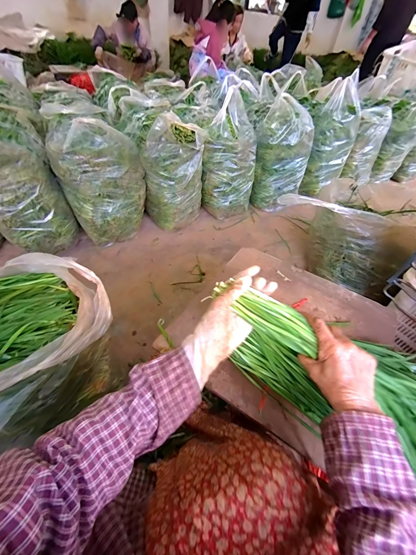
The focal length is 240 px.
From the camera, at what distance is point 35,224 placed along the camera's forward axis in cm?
100.8

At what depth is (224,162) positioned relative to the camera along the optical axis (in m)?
1.220

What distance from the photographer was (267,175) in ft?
4.521

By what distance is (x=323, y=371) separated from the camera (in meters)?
0.331

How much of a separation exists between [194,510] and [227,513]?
0.043m

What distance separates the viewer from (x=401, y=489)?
244 mm

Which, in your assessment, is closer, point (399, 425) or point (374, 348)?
point (399, 425)

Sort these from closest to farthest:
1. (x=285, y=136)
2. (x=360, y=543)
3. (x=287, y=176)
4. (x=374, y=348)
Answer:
(x=360, y=543), (x=374, y=348), (x=285, y=136), (x=287, y=176)

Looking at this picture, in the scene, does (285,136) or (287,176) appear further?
(287,176)

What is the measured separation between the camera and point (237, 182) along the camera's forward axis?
131.8 cm

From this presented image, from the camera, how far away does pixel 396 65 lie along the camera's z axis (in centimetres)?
191.2

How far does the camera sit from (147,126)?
102.4 cm

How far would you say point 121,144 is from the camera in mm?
968

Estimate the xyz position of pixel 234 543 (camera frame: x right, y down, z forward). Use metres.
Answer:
(0.031, 0.315, 0.284)

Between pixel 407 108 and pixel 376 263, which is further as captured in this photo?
pixel 407 108

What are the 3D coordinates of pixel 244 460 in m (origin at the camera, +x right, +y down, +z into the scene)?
(0.052, 0.261, 0.342)

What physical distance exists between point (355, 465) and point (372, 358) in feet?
0.436

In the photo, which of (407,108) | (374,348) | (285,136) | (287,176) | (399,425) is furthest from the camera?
(407,108)

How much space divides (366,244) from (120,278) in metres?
1.024

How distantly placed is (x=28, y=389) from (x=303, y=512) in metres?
0.464

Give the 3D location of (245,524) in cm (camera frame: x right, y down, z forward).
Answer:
(4.6, 29.7, 28.8)

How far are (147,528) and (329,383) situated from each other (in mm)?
309

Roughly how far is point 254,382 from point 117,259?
93.7 centimetres
